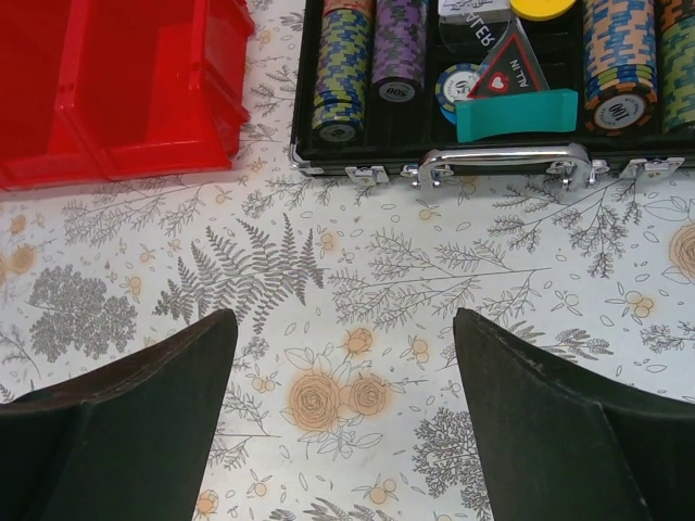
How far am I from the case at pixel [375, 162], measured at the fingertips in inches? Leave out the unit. 7.0
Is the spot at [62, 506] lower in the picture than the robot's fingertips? yes
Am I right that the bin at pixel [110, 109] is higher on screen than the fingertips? yes
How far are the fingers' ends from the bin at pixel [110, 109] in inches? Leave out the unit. 13.0
